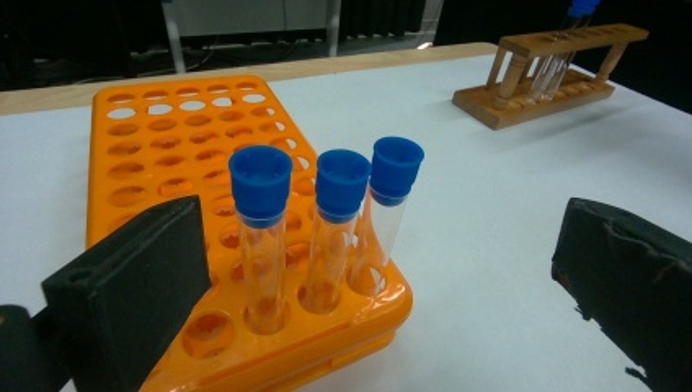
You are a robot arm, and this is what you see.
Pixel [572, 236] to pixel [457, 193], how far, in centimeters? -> Approximately 21.4 centimetres
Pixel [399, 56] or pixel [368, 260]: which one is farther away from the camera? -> Pixel [399, 56]
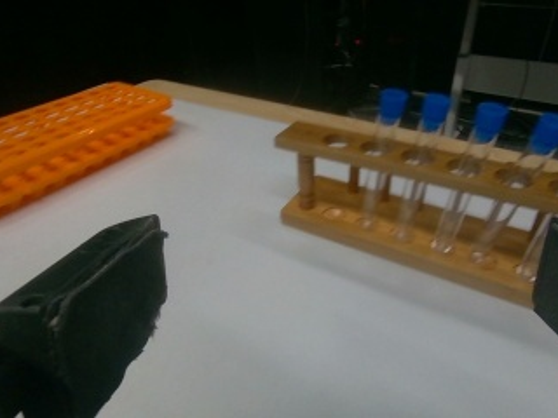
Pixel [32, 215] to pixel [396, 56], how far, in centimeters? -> Approximately 173.5 centimetres
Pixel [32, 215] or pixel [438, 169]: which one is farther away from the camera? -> Pixel [32, 215]
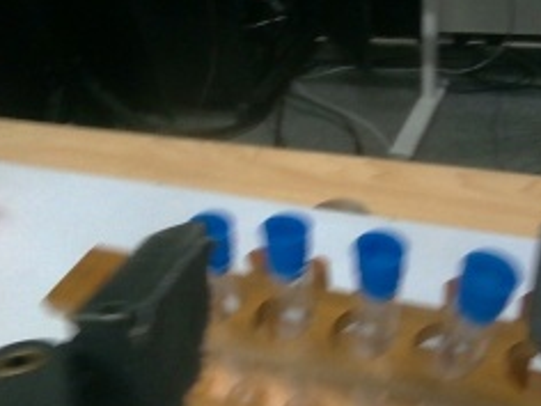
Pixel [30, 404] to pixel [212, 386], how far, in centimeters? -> Approximately 20.5 centimetres
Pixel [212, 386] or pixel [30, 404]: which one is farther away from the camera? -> Pixel [212, 386]
